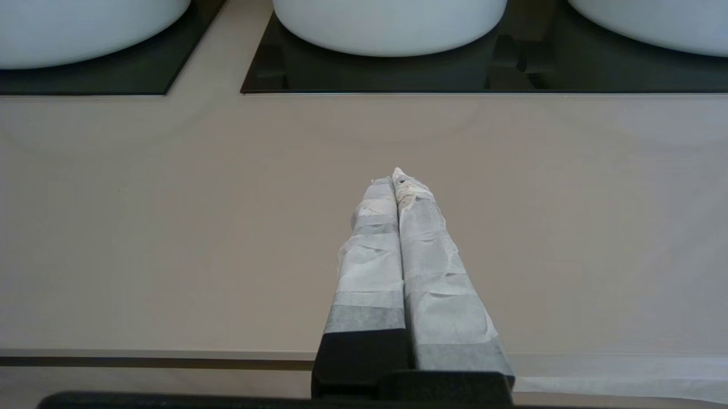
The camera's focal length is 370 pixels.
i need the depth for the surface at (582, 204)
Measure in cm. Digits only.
28.4

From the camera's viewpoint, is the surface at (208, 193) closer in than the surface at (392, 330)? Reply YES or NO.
NO

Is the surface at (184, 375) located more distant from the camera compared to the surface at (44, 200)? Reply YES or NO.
NO

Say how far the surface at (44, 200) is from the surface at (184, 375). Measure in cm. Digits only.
21.1

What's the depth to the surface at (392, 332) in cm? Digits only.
7.6

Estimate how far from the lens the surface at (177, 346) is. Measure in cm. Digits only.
22.6

